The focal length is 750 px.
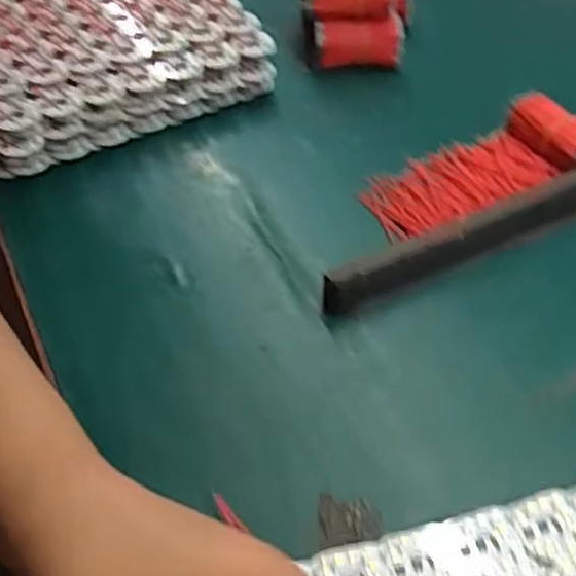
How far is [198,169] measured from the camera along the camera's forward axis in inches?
21.13

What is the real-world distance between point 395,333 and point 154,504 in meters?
0.23

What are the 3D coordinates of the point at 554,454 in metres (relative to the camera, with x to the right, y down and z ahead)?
(0.131, 0.082, 0.364)

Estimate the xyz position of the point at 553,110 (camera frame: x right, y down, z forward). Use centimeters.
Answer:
(17.8, -11.8, 52.1)

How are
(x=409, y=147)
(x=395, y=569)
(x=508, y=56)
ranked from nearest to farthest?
(x=395, y=569) → (x=409, y=147) → (x=508, y=56)

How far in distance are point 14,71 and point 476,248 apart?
346 millimetres

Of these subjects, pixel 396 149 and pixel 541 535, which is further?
pixel 396 149

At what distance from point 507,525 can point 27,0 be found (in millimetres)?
539

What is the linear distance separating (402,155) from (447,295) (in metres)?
0.13

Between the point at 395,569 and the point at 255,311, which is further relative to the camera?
the point at 255,311

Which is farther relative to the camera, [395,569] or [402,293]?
[402,293]

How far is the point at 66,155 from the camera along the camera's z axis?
1.764 feet

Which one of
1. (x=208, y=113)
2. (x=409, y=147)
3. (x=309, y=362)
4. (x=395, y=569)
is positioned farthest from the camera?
(x=208, y=113)

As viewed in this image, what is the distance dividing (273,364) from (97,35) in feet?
1.07

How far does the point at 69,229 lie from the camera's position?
0.48 m

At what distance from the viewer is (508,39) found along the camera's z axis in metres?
1.14

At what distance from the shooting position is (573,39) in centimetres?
116.8

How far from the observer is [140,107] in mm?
553

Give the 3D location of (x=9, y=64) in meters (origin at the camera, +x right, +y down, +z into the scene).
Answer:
(-0.201, -0.160, 0.555)

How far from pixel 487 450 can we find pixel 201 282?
0.635ft

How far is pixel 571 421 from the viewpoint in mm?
380

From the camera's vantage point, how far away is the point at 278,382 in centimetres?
39.9

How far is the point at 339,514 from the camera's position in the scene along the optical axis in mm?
340
